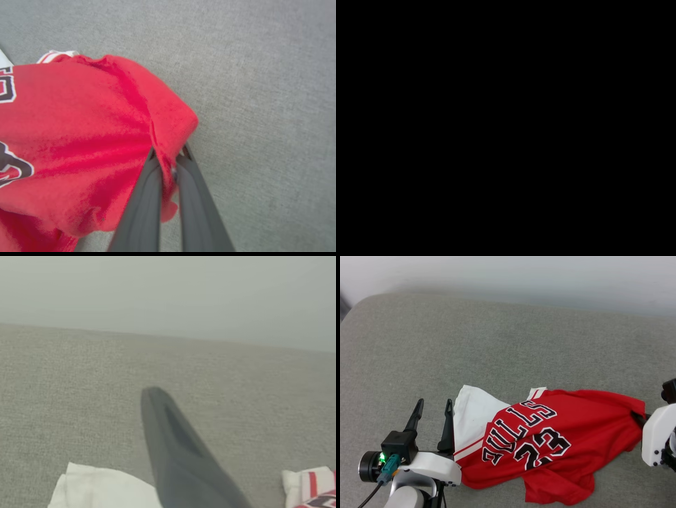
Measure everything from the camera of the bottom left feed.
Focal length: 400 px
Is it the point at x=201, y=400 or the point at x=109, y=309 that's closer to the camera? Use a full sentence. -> When the point at x=201, y=400 and the point at x=109, y=309 are compared by distance to the camera, the closer is the point at x=201, y=400.
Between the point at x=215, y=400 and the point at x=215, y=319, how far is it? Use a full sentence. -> The segment joining the point at x=215, y=319 and the point at x=215, y=400 has a length of 32.6 cm.
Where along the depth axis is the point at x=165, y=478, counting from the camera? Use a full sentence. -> The point at x=165, y=478 appears at a camera distance of 8.6 cm.
